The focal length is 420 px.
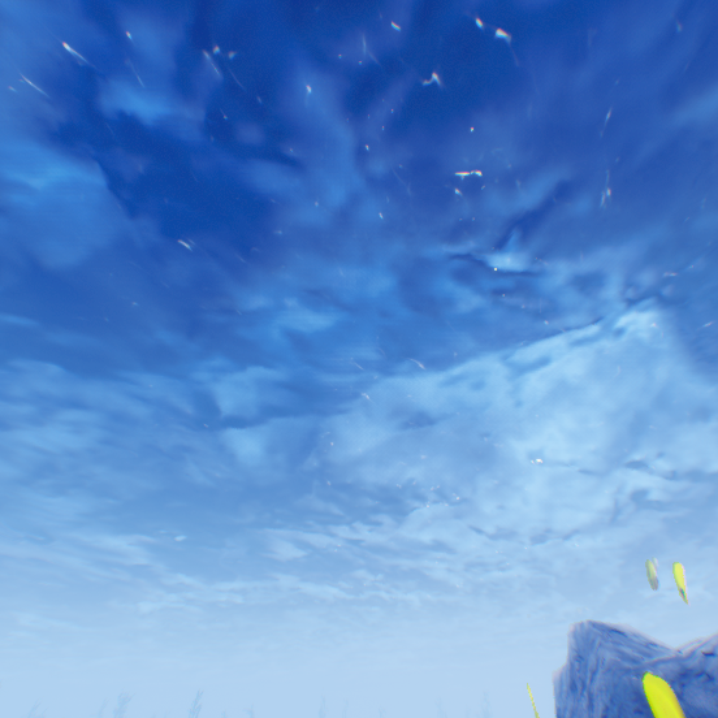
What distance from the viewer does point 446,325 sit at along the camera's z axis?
964cm

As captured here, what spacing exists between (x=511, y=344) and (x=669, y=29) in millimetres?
5987

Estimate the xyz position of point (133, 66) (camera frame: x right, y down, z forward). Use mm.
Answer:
(-3149, -4079, 6200)

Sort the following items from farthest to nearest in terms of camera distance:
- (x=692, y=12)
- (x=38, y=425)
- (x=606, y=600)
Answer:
(x=606, y=600) > (x=38, y=425) > (x=692, y=12)

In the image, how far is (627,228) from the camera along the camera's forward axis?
307 inches

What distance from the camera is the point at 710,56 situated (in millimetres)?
5911

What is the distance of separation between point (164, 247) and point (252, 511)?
12.4 metres

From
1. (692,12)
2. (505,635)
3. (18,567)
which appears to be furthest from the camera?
(505,635)

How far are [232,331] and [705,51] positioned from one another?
948 cm

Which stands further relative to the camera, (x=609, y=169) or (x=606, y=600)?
(x=606, y=600)

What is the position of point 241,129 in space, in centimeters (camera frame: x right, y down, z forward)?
(-181, -355, 675)

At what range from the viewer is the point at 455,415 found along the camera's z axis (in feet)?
40.1

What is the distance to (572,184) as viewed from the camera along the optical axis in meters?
7.24

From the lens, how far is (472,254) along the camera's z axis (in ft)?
27.1

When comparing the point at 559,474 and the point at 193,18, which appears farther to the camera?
the point at 559,474

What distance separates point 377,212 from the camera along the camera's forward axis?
25.2 feet

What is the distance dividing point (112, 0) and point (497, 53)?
5098 mm

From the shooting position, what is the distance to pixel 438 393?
11.5 meters

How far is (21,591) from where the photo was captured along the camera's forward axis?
1024 inches

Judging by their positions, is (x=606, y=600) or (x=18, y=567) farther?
(x=606, y=600)

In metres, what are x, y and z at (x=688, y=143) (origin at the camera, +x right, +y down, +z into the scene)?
(5.36, -3.47, 6.73)

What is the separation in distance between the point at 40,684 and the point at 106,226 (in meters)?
93.6

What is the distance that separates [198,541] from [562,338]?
729 inches
